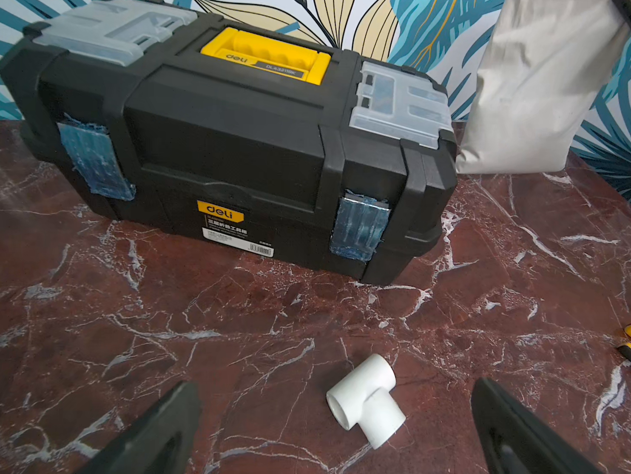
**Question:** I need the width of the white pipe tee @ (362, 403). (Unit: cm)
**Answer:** ~6.0 centimetres

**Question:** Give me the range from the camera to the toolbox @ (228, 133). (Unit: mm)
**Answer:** ~233 millimetres

